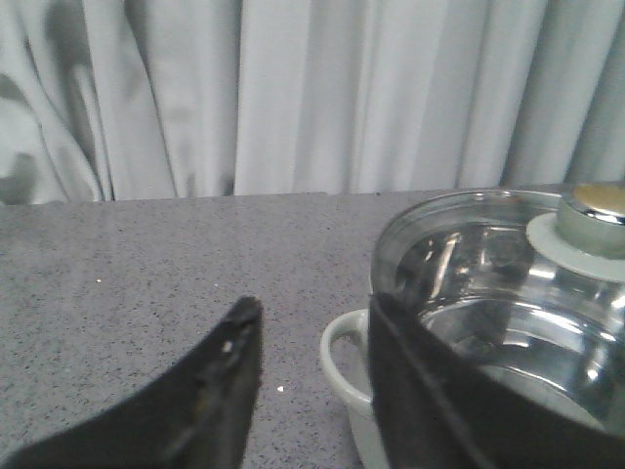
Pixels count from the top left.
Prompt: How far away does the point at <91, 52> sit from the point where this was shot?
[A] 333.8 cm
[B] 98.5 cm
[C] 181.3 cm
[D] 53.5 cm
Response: D

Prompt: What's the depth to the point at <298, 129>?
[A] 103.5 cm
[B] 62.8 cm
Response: B

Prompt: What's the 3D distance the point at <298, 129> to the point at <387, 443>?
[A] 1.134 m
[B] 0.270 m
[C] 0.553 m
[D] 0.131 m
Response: C

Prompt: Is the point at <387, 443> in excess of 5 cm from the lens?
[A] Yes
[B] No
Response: A

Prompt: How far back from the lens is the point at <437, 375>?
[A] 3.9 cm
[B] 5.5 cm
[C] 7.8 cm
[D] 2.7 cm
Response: C

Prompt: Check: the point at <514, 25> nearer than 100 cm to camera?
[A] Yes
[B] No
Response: A

